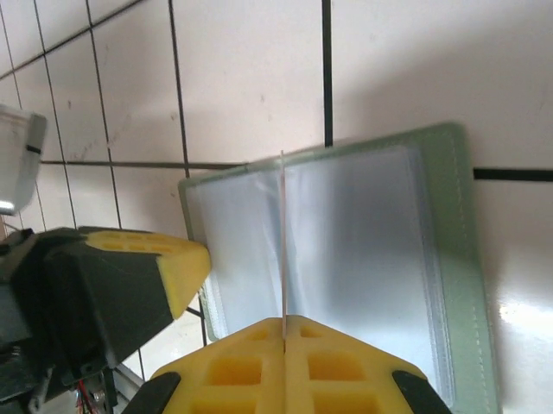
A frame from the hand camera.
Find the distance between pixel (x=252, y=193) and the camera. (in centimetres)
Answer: About 17.0 centimetres.
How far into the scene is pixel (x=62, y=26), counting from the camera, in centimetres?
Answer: About 27.7 centimetres.
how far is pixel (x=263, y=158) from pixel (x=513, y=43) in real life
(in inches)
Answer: About 4.1 inches.
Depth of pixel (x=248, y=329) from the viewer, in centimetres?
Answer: About 8.2 centimetres.
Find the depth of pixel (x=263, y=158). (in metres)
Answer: About 0.166 metres.
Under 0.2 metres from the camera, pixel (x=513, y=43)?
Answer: Yes.
